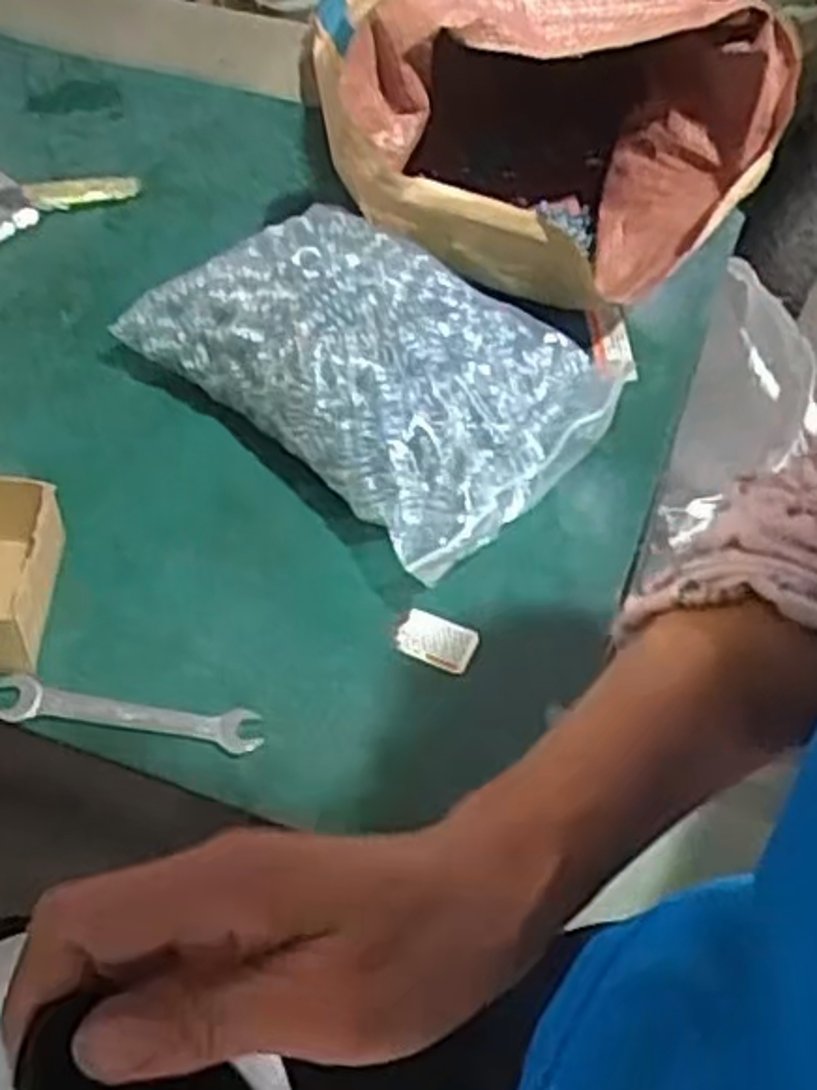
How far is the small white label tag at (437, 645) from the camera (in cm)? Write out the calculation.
Edges: (397, 627), (473, 657)
Actual size ≈ 4.5 cm
Size in the image = √((473 − 397)² + (657 − 627)²) = 82 px
Focal length ≈ 1150 px
Distance = focal length × actual size ÷ size in the image = 1150 × 4.5 ÷ 82 = 63.1 cm
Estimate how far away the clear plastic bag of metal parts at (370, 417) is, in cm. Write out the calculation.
Edges: (231, 246), (542, 499)
Actual size ≈ 23.9 cm
Size in the image = √((542 − 231)² + (499 − 246)²) = 401 px
Distance = focal length × actual size ÷ size in the image = 1150 × 23.9 ÷ 401 = 68.5 cm
